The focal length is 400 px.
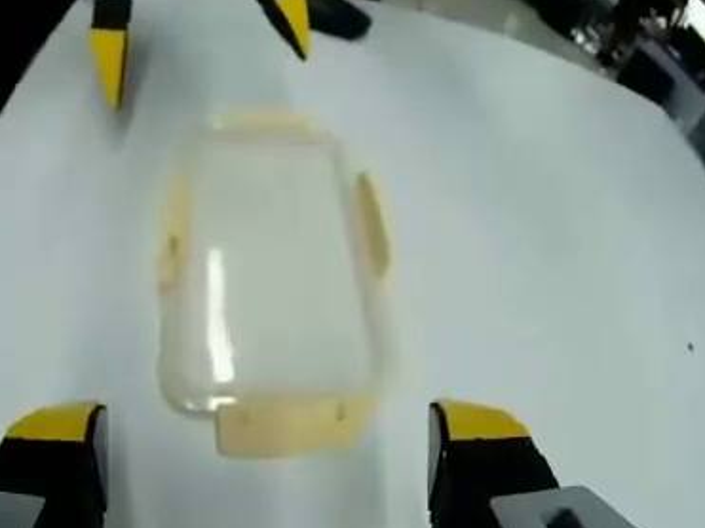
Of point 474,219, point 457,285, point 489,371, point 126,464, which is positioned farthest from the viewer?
point 474,219

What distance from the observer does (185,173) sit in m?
0.216

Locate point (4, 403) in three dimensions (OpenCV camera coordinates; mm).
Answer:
(-148, 70, 122)

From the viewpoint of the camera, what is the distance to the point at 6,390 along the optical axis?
0.125 meters

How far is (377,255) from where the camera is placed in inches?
8.15

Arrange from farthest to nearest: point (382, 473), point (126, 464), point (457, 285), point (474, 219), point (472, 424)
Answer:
point (474, 219) > point (457, 285) > point (382, 473) > point (126, 464) > point (472, 424)

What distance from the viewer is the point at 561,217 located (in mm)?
310

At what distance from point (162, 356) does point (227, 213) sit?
3.45 inches

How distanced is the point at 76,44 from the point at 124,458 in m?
0.336

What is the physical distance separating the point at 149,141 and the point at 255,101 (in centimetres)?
8.6

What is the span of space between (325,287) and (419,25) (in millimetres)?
404

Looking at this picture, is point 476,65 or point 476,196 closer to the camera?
point 476,196

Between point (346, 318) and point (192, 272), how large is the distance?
0.080 metres

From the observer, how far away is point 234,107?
0.260 meters

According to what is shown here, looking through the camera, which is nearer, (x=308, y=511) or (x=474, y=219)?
(x=308, y=511)

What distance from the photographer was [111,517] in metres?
0.120

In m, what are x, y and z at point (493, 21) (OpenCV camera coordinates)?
(1.285, -1.921, 2.776)

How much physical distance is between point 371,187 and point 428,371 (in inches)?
3.94

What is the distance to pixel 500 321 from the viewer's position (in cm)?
23.3

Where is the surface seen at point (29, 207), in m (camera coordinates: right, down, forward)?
(-0.179, -0.027, 0.171)

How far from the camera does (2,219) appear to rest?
0.161m

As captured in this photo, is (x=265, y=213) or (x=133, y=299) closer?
(x=133, y=299)

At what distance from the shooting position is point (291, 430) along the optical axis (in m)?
0.164
